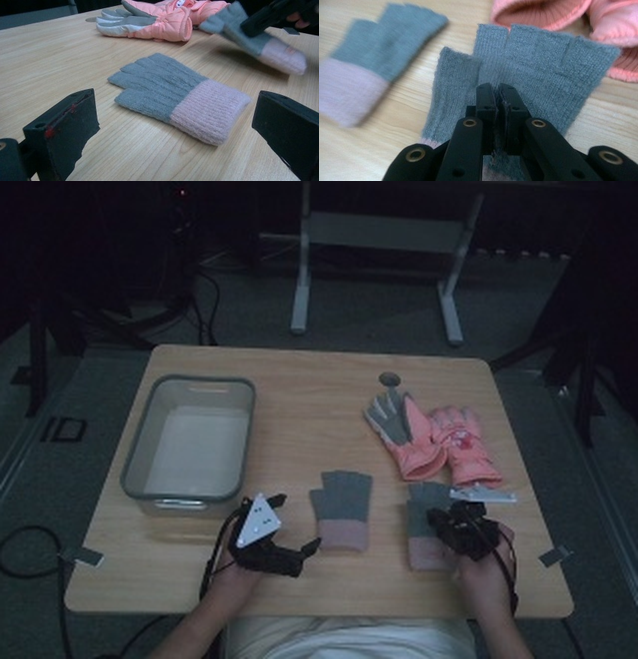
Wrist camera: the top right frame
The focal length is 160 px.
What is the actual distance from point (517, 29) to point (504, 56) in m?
0.02

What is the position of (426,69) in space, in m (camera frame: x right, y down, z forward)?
(-0.055, -0.022, 0.174)

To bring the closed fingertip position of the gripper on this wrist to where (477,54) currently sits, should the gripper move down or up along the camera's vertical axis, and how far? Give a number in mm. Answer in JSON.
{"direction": "up", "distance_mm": 31}

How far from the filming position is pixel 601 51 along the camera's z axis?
0.09 meters

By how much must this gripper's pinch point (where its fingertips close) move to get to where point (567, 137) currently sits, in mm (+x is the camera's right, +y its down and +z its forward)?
(65, 32, 22)

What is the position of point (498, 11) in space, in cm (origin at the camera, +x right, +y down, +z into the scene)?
(2.0, -7.8, 16.1)

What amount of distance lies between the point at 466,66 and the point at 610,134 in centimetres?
13.0

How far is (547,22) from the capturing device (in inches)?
6.47

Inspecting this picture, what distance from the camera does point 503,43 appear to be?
0.355 ft

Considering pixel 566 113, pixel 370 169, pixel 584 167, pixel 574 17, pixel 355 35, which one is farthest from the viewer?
pixel 355 35

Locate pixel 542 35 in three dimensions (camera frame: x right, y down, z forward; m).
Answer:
(0.040, -0.033, 0.100)

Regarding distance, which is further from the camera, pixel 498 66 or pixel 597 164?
pixel 498 66

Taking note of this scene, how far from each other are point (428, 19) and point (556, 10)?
0.457ft

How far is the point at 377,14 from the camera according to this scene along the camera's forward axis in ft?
0.72

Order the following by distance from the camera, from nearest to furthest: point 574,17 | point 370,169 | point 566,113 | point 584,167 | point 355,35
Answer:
1. point 584,167
2. point 566,113
3. point 370,169
4. point 574,17
5. point 355,35

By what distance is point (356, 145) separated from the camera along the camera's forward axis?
14.4 centimetres

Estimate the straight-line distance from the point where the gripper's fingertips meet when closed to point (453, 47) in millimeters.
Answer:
98

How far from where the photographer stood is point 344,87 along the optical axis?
0.15 m

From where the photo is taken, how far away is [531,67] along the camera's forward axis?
0.10m

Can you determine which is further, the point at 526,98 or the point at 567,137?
the point at 567,137

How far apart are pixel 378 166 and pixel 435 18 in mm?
161

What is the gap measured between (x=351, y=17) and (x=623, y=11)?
0.30 meters

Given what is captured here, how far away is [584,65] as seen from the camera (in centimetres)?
9.1

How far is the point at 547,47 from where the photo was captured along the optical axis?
99 mm

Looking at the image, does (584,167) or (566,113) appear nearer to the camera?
(584,167)

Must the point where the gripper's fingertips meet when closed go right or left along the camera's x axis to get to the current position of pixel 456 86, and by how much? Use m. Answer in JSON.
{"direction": "left", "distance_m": 0.022}
